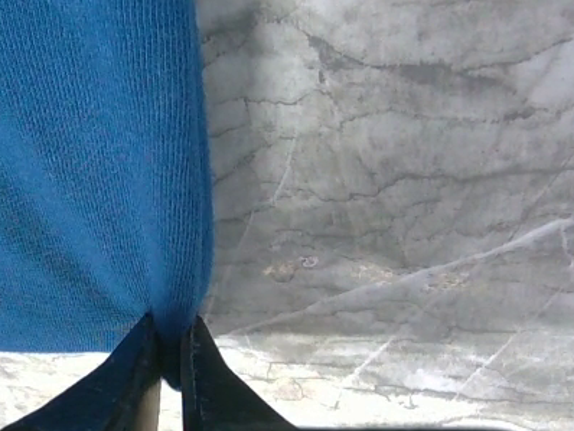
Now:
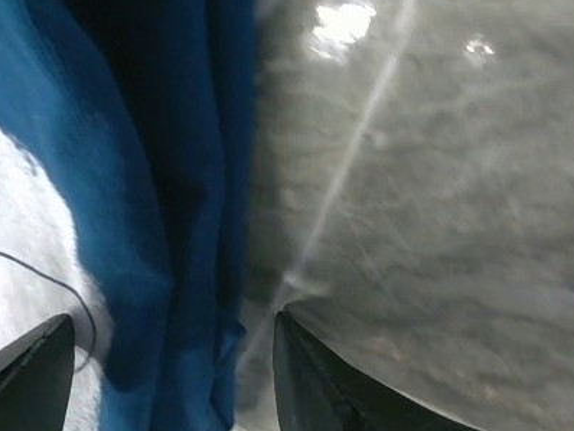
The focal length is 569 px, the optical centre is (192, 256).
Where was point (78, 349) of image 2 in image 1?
moved
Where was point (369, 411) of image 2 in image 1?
on the gripper
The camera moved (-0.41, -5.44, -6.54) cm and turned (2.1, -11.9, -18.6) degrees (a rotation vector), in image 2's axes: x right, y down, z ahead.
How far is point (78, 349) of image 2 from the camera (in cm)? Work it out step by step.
In image 1: it moved, so can't triangulate
Estimated depth ≈ 14.0 cm
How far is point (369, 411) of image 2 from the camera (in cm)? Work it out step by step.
In image 1: it moves with the camera, so can't triangulate
Estimated depth ≈ 8.4 cm
